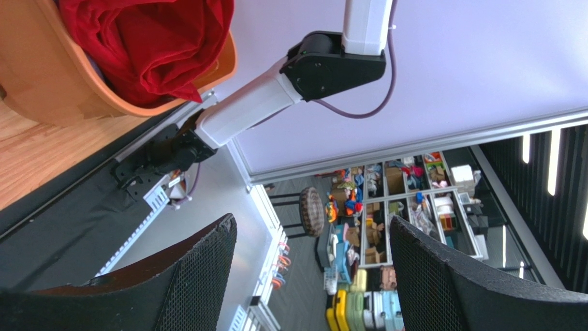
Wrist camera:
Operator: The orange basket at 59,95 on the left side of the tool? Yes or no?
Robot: Yes
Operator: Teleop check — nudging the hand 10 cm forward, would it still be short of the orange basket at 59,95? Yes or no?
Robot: Yes
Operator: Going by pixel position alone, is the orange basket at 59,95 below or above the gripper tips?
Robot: Above
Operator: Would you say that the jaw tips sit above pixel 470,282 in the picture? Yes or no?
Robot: Yes
